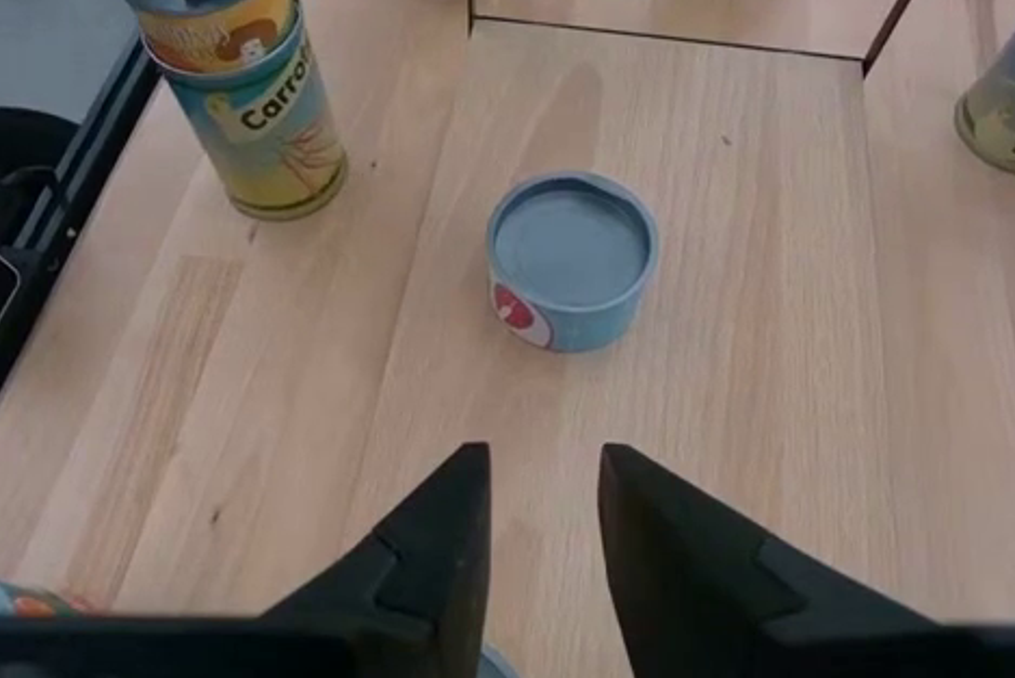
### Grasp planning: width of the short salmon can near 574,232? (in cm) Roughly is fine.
6 cm

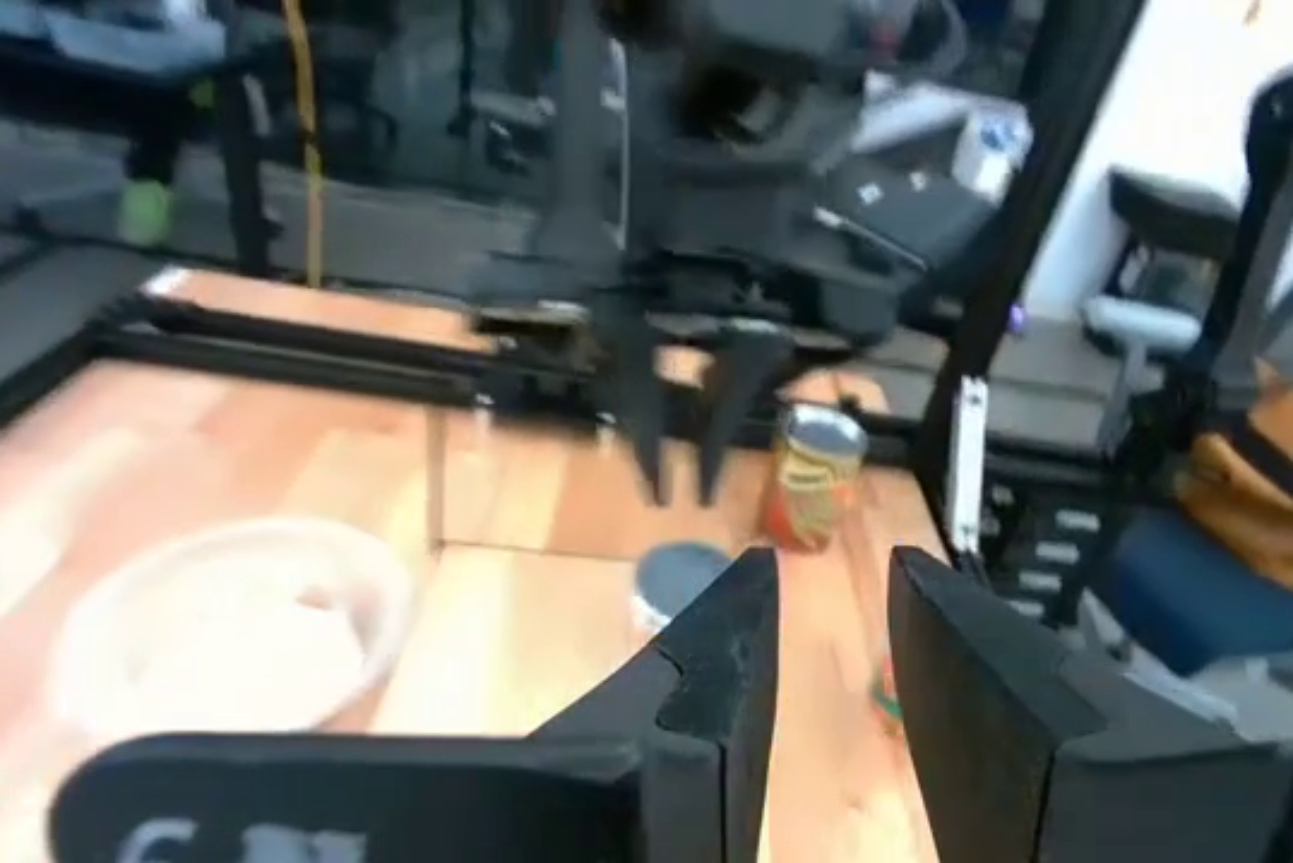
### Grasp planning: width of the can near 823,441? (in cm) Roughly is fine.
7 cm

